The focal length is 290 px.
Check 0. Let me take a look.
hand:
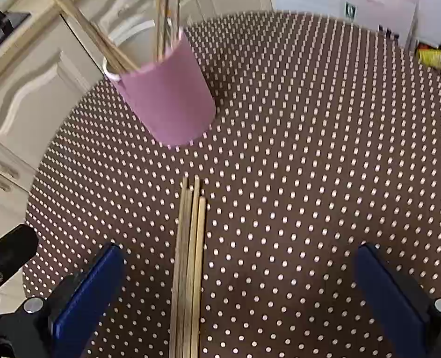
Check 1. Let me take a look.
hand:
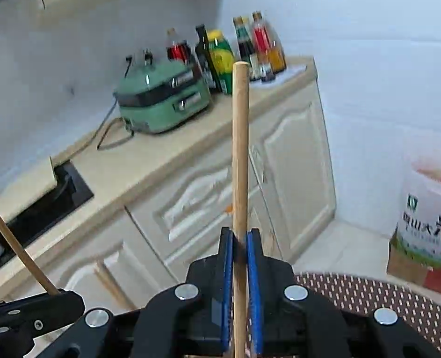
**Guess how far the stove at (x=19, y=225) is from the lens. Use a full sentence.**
The stove at (x=19, y=225) sits 69.2 cm from the camera.

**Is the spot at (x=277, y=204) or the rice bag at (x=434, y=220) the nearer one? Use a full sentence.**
From the camera's viewpoint, the closer of the spot at (x=277, y=204) and the rice bag at (x=434, y=220) is the rice bag at (x=434, y=220).

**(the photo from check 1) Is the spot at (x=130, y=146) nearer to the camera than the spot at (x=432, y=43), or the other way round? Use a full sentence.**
Of the spot at (x=432, y=43) and the spot at (x=130, y=146), the shallower in depth is the spot at (x=432, y=43).

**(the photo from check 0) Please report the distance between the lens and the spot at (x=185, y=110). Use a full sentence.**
The picture puts the spot at (x=185, y=110) at a depth of 26.6 cm.

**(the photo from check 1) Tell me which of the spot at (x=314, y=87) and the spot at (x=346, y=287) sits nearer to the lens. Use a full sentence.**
Comparing the spot at (x=314, y=87) with the spot at (x=346, y=287), the nearer to the camera is the spot at (x=346, y=287).

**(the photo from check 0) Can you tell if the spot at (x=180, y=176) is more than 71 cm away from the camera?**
no

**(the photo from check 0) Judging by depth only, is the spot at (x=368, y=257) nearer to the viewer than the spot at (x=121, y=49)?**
yes

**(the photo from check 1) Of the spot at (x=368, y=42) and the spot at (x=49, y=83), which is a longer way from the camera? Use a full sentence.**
Ranking the spot at (x=368, y=42) and the spot at (x=49, y=83) by depth, the farther comes out as the spot at (x=49, y=83).

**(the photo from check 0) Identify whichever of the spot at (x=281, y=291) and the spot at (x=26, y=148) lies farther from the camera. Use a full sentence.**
Looking at the spot at (x=281, y=291) and the spot at (x=26, y=148), the one further back is the spot at (x=26, y=148).

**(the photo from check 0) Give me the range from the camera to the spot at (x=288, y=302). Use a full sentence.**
By my estimate, the spot at (x=288, y=302) is 21.3 cm from the camera.

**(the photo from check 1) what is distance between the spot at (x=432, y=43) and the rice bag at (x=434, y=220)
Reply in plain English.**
Straight-line distance, the spot at (x=432, y=43) to the rice bag at (x=434, y=220): 52.8 cm.

